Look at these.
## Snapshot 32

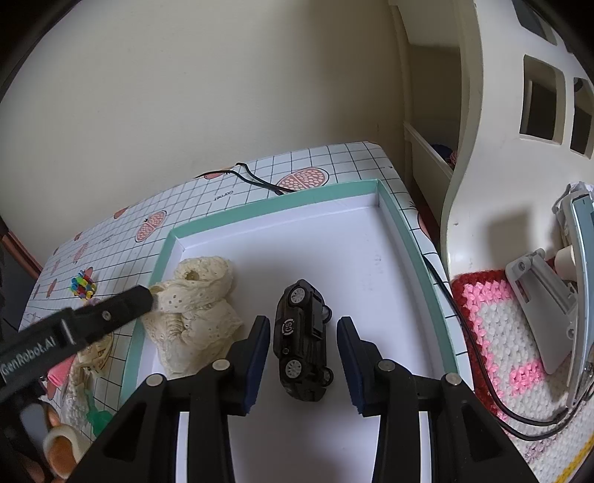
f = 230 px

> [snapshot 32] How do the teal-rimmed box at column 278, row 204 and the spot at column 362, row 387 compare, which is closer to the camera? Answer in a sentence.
Checking the teal-rimmed box at column 278, row 204 against the spot at column 362, row 387, the one with less depth is the spot at column 362, row 387.
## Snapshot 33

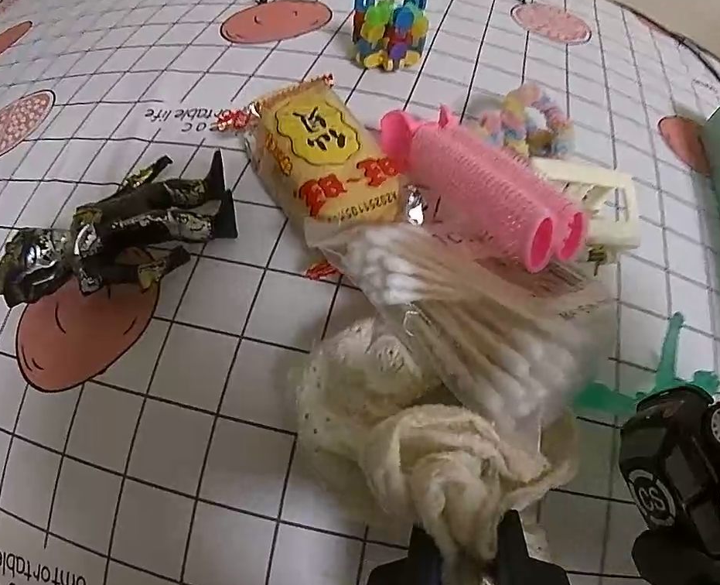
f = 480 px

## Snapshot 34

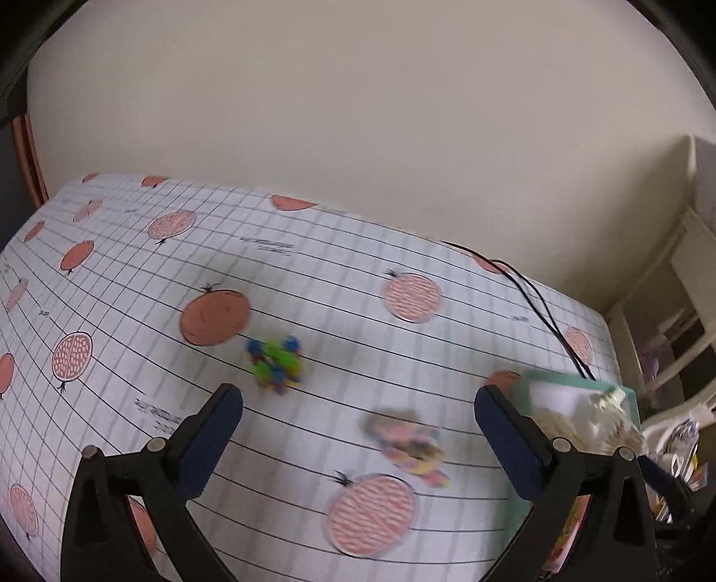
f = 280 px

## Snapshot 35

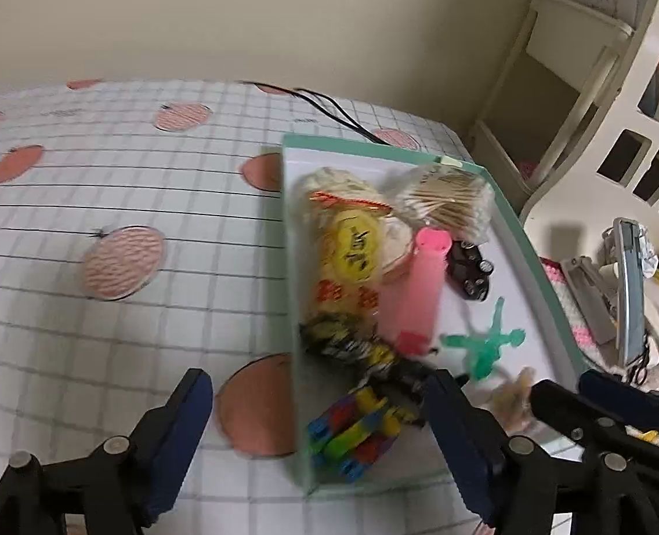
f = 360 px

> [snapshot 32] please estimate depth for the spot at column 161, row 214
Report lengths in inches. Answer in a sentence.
The depth of the spot at column 161, row 214 is 12.9 inches.
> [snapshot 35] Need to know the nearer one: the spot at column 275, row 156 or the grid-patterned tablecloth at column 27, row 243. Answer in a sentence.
In the depth comparison of the spot at column 275, row 156 and the grid-patterned tablecloth at column 27, row 243, the closer one is the grid-patterned tablecloth at column 27, row 243.
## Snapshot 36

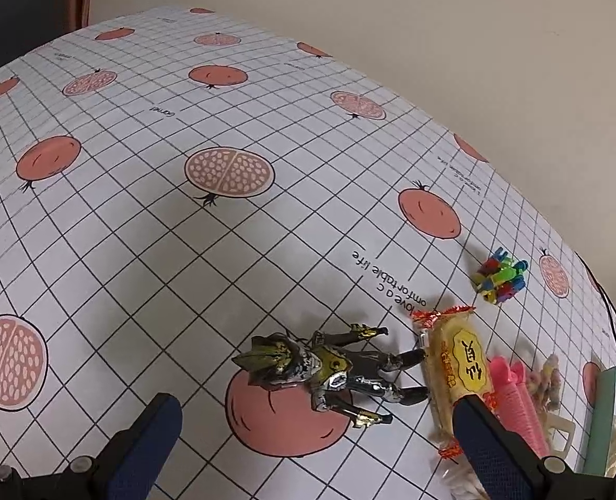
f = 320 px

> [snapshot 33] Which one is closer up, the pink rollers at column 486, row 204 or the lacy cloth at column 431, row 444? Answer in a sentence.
Between the pink rollers at column 486, row 204 and the lacy cloth at column 431, row 444, the one more in the foreground is the lacy cloth.
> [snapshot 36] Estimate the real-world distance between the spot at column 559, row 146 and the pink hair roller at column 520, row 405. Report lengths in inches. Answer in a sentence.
Measured point to point, the spot at column 559, row 146 and the pink hair roller at column 520, row 405 are 16.7 inches apart.
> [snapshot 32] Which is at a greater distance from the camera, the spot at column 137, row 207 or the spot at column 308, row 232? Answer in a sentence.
Checking the spot at column 137, row 207 against the spot at column 308, row 232, the farther from the camera turns out to be the spot at column 137, row 207.
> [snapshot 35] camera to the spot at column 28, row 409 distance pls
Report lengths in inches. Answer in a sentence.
From where the picture was taken, the spot at column 28, row 409 is about 5.6 inches away.
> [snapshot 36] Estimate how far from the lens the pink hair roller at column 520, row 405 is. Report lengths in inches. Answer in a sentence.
The camera is separated from the pink hair roller at column 520, row 405 by 6.2 inches.
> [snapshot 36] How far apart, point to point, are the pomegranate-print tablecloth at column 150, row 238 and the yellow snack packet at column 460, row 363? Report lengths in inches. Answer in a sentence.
The estimated distance from the yellow snack packet at column 460, row 363 to the pomegranate-print tablecloth at column 150, row 238 is 8.4 inches.
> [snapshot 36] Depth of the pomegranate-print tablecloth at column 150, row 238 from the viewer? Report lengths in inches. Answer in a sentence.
Along the camera's viewing axis, the pomegranate-print tablecloth at column 150, row 238 is 7.6 inches out.
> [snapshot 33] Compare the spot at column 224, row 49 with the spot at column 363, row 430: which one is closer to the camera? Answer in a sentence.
In the comparison between the spot at column 224, row 49 and the spot at column 363, row 430, the closer to the camera is the spot at column 363, row 430.
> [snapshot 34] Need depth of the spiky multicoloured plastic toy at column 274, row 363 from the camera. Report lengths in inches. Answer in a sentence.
The z-distance from the camera to the spiky multicoloured plastic toy at column 274, row 363 is 6.9 inches.
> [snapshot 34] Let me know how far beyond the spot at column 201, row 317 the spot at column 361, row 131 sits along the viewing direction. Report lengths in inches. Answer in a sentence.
Compared with the spot at column 201, row 317, the spot at column 361, row 131 is farther from the lens by 4.0 inches.
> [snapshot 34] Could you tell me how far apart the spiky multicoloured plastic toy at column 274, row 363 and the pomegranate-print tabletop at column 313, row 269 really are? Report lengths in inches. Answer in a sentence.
In the real scene, the spiky multicoloured plastic toy at column 274, row 363 and the pomegranate-print tabletop at column 313, row 269 are separated by 5.2 inches, point to point.
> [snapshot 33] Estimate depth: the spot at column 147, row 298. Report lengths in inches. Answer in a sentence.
In camera coordinates, the spot at column 147, row 298 has a depth of 6.9 inches.
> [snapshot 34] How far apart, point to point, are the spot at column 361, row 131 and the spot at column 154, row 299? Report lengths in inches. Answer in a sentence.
The estimated distance from the spot at column 154, row 299 to the spot at column 361, row 131 is 13.0 inches.
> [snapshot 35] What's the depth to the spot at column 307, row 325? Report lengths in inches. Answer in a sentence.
The camera sees the spot at column 307, row 325 at a depth of 8.0 inches.
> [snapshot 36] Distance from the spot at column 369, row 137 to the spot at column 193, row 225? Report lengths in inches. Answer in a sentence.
The estimated distance from the spot at column 369, row 137 to the spot at column 193, row 225 is 8.6 inches.
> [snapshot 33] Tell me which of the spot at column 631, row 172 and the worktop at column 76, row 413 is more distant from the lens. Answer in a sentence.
Depth comparison of the spot at column 631, row 172 and the worktop at column 76, row 413: the farther is the spot at column 631, row 172.
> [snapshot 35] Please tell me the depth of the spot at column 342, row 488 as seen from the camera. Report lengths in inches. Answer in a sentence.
From the lens, the spot at column 342, row 488 is about 6.7 inches away.
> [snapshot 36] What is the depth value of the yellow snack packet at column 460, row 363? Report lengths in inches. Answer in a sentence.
Seen from the camera, the yellow snack packet at column 460, row 363 lies at a depth of 6.9 inches.
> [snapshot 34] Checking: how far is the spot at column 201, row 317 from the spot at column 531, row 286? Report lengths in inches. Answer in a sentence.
The spot at column 201, row 317 and the spot at column 531, row 286 are 15.8 inches apart.
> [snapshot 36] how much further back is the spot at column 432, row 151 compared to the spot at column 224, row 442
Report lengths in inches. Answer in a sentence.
Along the optical axis, the spot at column 432, row 151 is offset behind the spot at column 224, row 442 by 8.8 inches.
